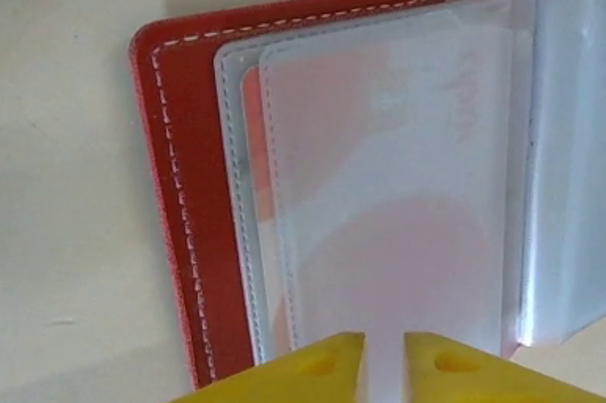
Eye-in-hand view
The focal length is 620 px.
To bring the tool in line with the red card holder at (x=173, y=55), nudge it left.
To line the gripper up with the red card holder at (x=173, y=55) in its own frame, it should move 32 mm left and 42 mm up.
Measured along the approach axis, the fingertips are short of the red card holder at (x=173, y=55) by 20 mm.
